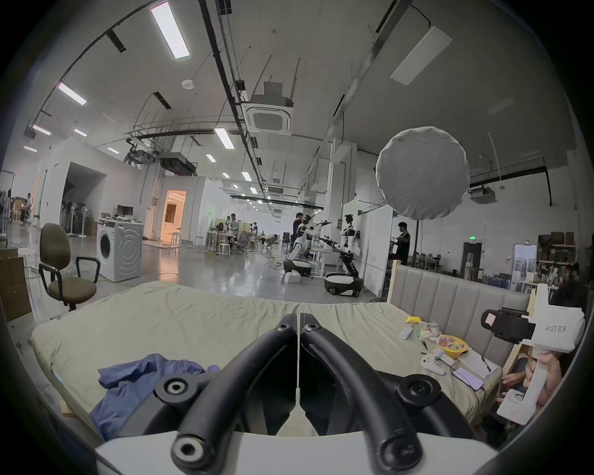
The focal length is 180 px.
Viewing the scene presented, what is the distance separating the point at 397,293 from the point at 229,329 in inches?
49.88

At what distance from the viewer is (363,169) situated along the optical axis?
6684 millimetres

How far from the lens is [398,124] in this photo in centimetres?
428.9

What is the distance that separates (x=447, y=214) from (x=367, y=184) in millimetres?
6198

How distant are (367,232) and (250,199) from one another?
16.986 feet

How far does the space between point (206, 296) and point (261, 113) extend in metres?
3.356

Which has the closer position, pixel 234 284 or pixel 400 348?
pixel 400 348

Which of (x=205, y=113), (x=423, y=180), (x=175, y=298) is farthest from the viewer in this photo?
(x=205, y=113)

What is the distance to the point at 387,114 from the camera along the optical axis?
4063 mm

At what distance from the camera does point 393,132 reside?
4.735 meters

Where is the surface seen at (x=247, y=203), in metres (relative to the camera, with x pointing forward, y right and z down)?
(7.361, -2.182, -1.523)

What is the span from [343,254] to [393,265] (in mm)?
1751

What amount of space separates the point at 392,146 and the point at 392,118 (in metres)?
4.823

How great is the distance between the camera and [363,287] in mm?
3575

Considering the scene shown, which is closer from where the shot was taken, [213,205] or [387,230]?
[387,230]

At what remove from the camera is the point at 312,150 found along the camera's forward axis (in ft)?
23.164

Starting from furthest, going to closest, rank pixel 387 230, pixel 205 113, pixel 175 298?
pixel 205 113 → pixel 387 230 → pixel 175 298

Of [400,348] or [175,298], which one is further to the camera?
[175,298]

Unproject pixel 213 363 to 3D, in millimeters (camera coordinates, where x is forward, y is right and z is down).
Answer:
(464, -290, 433)

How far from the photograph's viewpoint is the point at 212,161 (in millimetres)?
6892

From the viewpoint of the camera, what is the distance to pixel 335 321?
969mm

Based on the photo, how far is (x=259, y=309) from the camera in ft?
3.318

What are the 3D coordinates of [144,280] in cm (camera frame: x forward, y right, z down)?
(199.6, -236.9, 65.5)
